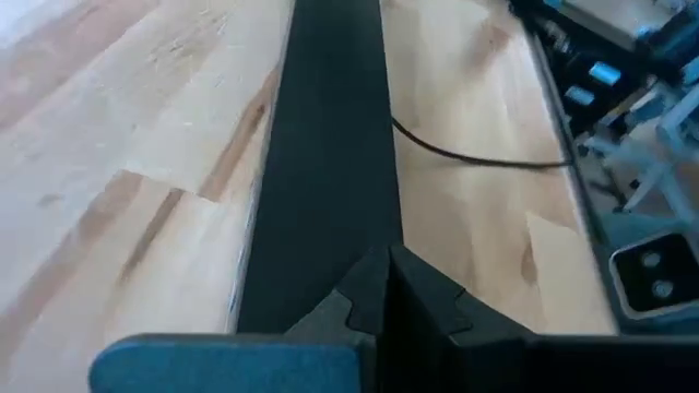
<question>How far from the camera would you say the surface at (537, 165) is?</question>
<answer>Its depth is about 23.6 centimetres.</answer>
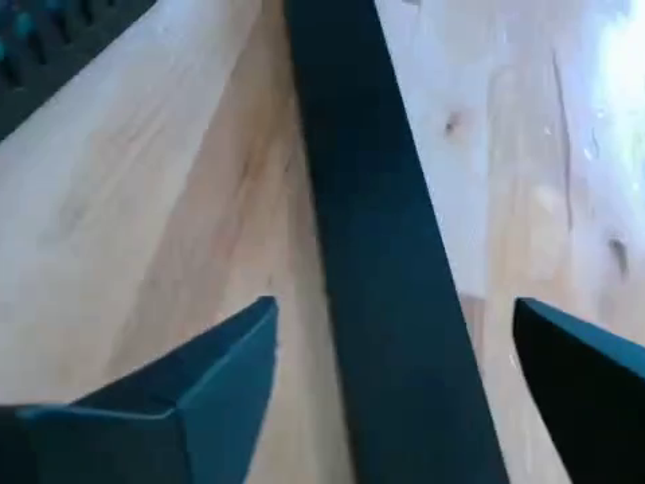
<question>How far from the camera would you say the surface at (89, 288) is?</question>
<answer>Its depth is about 15.9 centimetres.</answer>
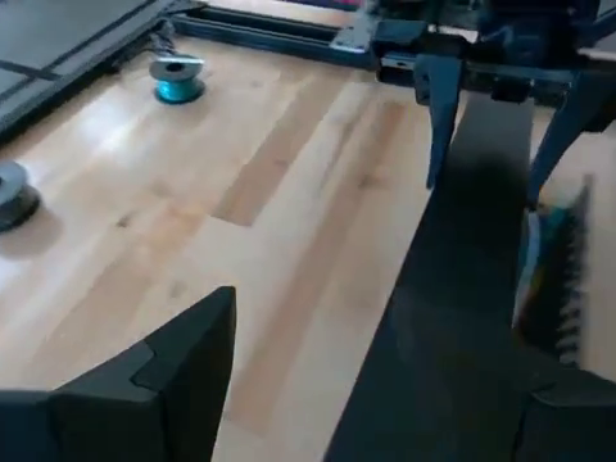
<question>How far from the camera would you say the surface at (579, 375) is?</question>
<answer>Its depth is about 6.5 centimetres.</answer>
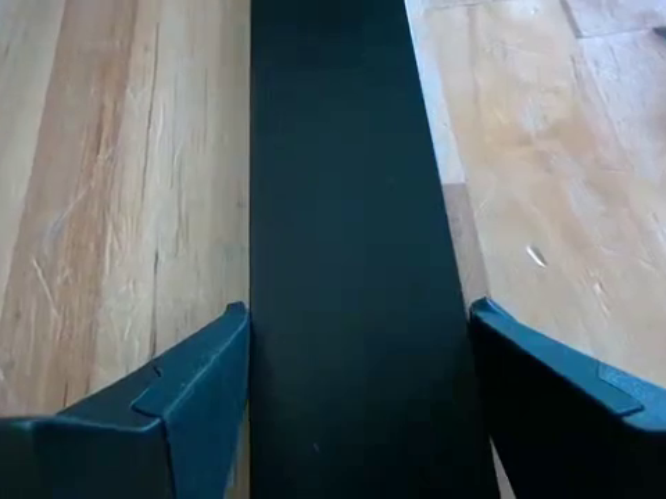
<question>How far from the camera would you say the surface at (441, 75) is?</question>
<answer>Its depth is about 11.6 centimetres.</answer>
